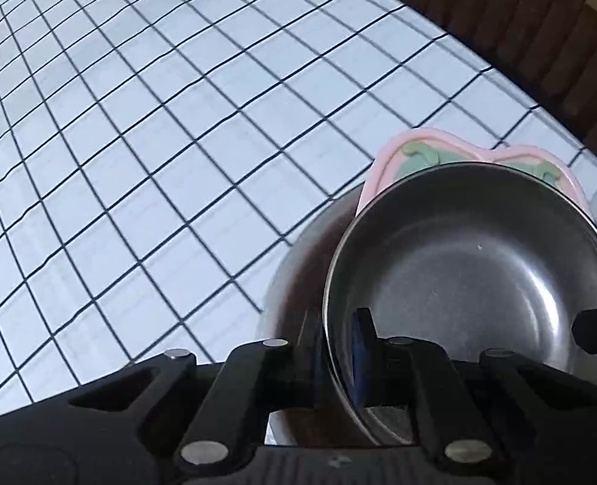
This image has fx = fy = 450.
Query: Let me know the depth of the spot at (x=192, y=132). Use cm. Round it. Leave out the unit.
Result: 30
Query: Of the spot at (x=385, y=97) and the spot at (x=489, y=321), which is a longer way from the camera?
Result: spot at (x=385, y=97)
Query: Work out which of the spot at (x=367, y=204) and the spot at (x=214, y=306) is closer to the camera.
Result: spot at (x=367, y=204)
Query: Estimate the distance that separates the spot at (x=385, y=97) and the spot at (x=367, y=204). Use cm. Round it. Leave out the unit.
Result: 16
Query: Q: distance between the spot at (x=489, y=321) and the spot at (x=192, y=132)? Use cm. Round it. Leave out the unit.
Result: 22
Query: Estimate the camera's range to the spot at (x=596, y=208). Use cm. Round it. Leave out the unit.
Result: 25
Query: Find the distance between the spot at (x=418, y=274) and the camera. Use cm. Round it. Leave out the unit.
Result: 18
